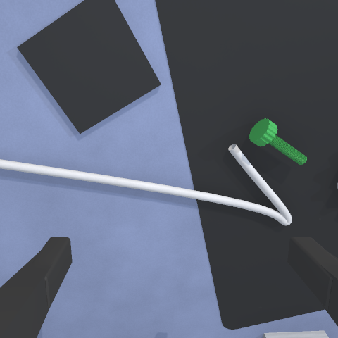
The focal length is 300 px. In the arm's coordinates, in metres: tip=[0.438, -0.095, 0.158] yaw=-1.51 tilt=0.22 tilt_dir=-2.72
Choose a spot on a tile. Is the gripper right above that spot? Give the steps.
Tile: at (90, 63)
Spot straight below the gripper: (160, 173)
Error right in the image ≈ -0.034 m
Error up in the image ≈ 0.064 m
Image right, in the arm's axes = (cos(yaw), sin(yaw)) = (cos(-1.51), sin(-1.51)) = (0.061, -0.998)
Image up, in the arm's axes = (-sin(yaw), cos(yaw)) = (0.998, 0.061)
Move = error right · image right + error up · image up = -0.034 · (0.061, -0.998) + 0.064 · (0.998, 0.061) = (0.062, 0.038) m
Target = tip + move = (0.438, -0.095) + (0.062, 0.038) = (0.500, -0.057) m
Distance to move = √(0.062² + 0.038²) = 0.073 m
Lined up (within 0.02 m)? 0.073 ≥ 0.02, so no
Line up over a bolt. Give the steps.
Bolt: at (267, 134)
Spot straight below the gripper: (160, 173)
Error right in the image ≈ 0.056 m
Error up in the image ≈ 0.027 m
Image right, in the arm's axes = (cos(yaw), sin(yaw)) = (cos(-1.51), sin(-1.51)) = (0.061, -0.998)
Image up, in the arm's axes = (-sin(yaw), cos(yaw)) = (0.998, 0.061)
Move = error right · image right + error up · image up = 0.056 · (0.061, -0.998) + 0.027 · (0.998, 0.061) = (0.030, -0.054) m
Target = tip + move = (0.438, -0.095) + (0.030, -0.054) = (0.468, -0.149) m
Distance to move = √(0.030² + (-0.054)²) = 0.062 m
Lined up before the move (within 0.02 m)? 0.062 ≥ 0.02, so no
